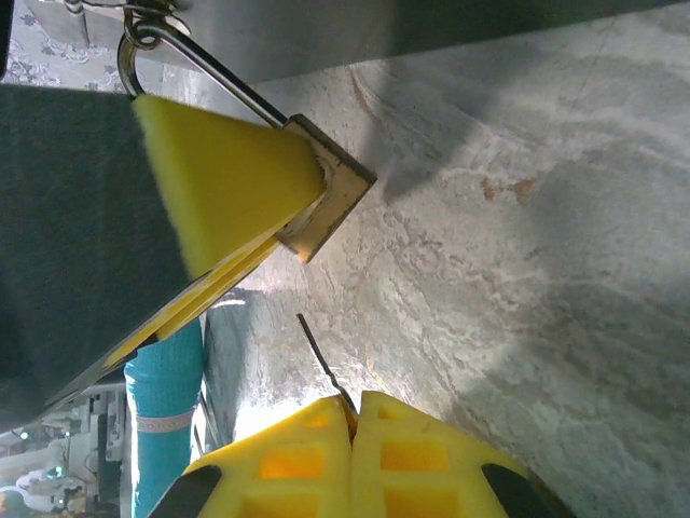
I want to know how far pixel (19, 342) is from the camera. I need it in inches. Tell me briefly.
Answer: By my estimate, pixel (19, 342) is 3.0 inches from the camera.
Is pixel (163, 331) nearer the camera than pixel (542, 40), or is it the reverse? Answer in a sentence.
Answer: In the comparison between pixel (163, 331) and pixel (542, 40), the closer to the camera is pixel (542, 40).
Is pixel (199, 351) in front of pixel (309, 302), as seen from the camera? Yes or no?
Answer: no
